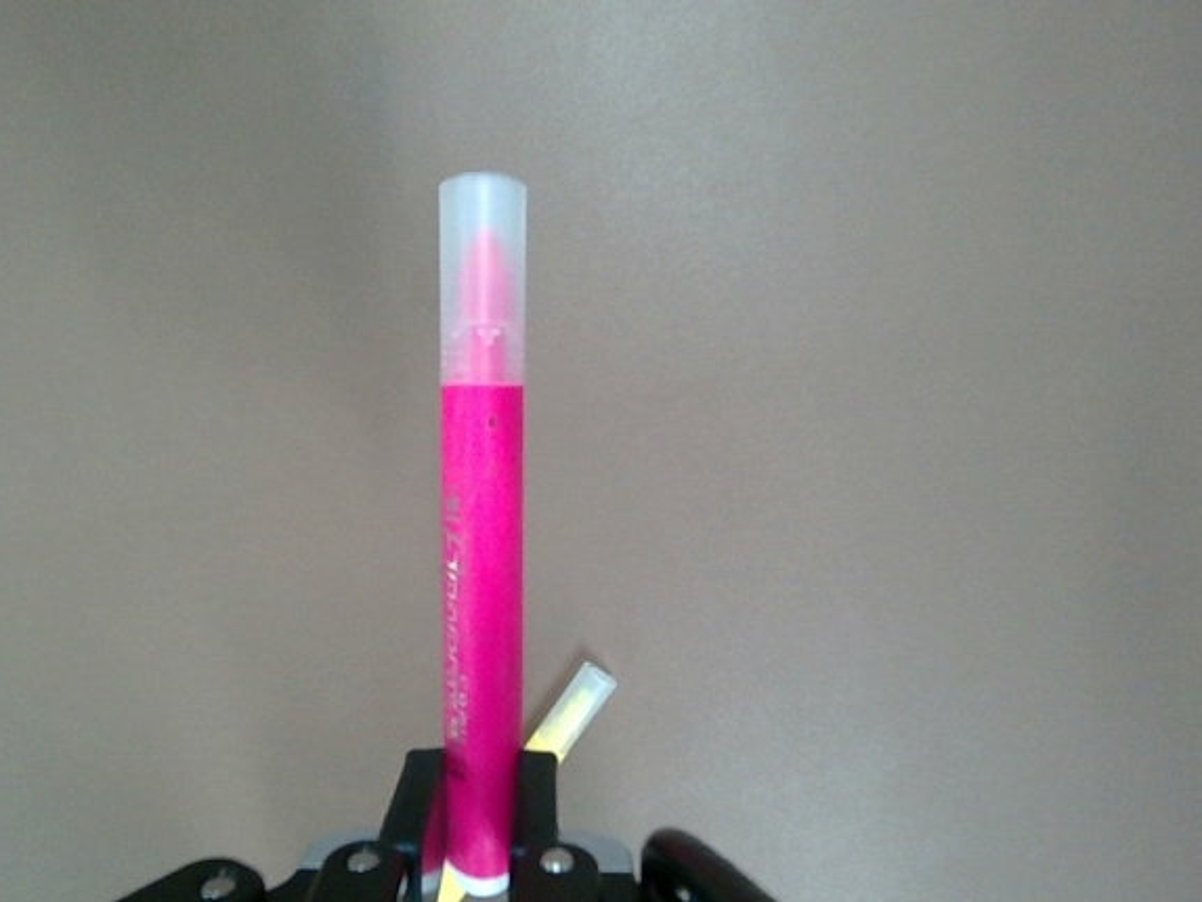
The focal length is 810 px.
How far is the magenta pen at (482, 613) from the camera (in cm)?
14.1
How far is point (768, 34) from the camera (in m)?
0.289
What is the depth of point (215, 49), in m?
0.297
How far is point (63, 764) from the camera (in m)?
0.340
